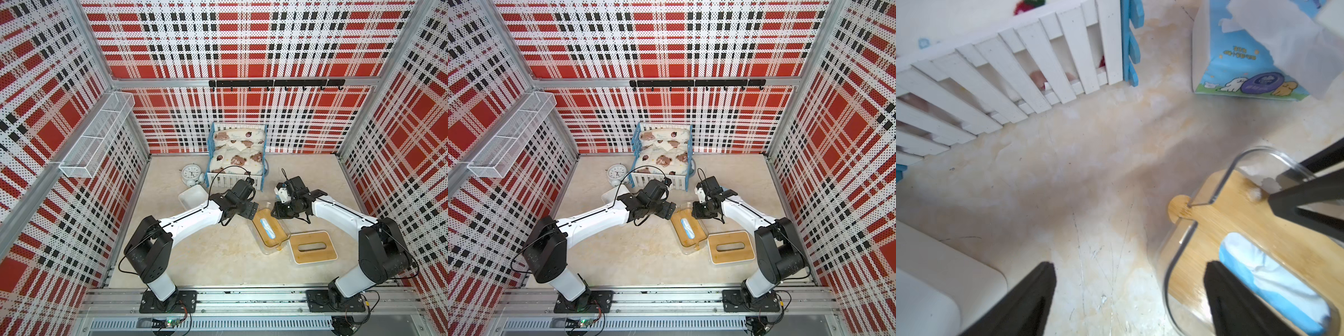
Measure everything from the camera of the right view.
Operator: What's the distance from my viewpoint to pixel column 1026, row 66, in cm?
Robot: 17.3 cm
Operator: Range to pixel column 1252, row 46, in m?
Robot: 0.179 m
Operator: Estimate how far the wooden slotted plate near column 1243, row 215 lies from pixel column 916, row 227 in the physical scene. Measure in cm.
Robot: 32.5 cm
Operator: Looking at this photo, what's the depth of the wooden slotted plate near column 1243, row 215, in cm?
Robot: 14.1 cm
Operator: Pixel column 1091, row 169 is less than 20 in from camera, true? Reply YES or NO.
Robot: YES
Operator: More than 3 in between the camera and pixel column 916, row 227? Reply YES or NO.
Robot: YES
